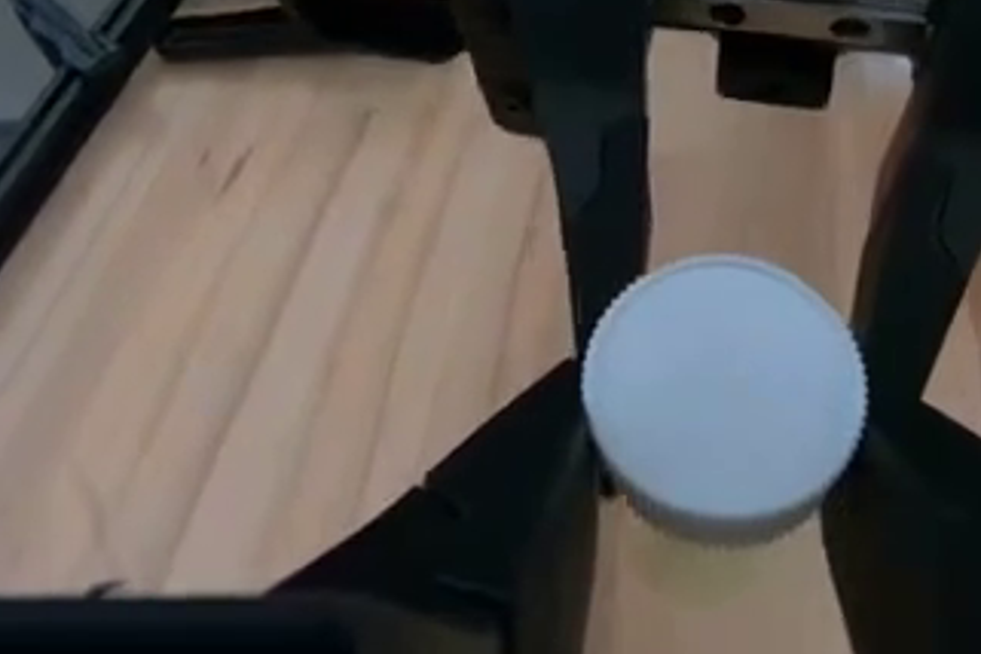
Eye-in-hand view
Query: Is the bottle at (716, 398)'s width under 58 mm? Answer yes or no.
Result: yes
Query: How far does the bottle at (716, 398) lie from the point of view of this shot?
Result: about 0.088 m
